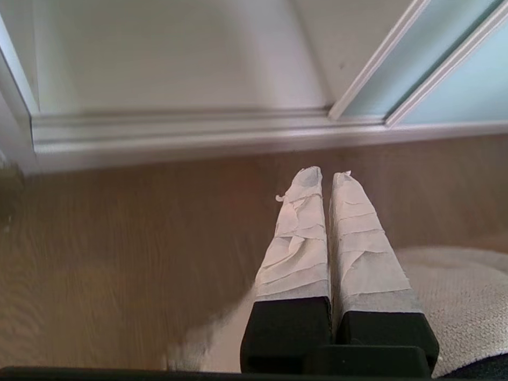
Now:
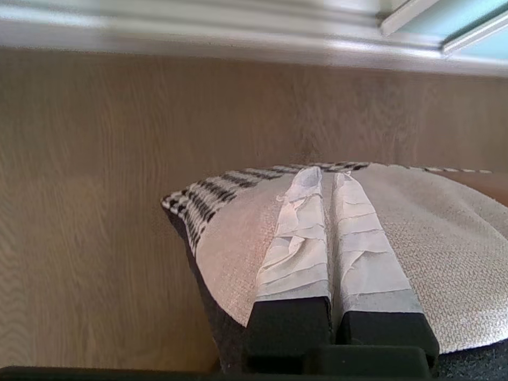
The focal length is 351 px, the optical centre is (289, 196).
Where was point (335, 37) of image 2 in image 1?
[293, 128]
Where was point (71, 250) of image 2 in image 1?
[88, 325]
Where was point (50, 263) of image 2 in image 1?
[71, 338]
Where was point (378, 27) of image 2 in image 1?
[327, 115]
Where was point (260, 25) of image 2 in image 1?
[233, 130]
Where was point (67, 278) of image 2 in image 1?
[84, 350]
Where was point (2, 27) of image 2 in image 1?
[42, 159]
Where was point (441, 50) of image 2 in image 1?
[384, 124]
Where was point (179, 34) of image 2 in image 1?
[170, 145]
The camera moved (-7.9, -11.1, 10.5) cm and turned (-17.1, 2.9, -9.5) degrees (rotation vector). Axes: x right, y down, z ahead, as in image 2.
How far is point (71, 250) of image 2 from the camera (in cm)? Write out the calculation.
Same point in image 1: (88, 325)
Lens distortion: small
Corrected for the turn = (88, 325) rotated by (17.1, -2.9, 9.5) degrees = (64, 182)
Parallax in y = 182 − 250 = -68 px
Pixels from centre = 182 − 196 = -14 px
Depth = (focal length × move down − pixels from centre × move ahead) ÷ parallax = (351 × (-11.1) − (-14) × 10.5) ÷ (-68) = (-3896.1 − (-147)) ÷ (-68) = -3749.1 ÷ (-68) = 55.1 cm
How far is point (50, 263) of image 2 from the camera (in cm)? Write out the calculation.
Same point in image 1: (71, 338)
Lens distortion: small
Corrected for the turn = (71, 338) rotated by (17.1, -2.9, 9.5) degrees = (47, 192)
Parallax in y = 192 − 263 = -71 px
Pixels from centre = 192 − 196 = -4 px
Depth = (focal length × move down − pixels from centre × move ahead) ÷ parallax = (351 × (-11.1) − (-4) × 10.5) ÷ (-71) = (-3896.1 − (-42)) ÷ (-71) = -3854.1 ÷ (-71) = 54.3 cm
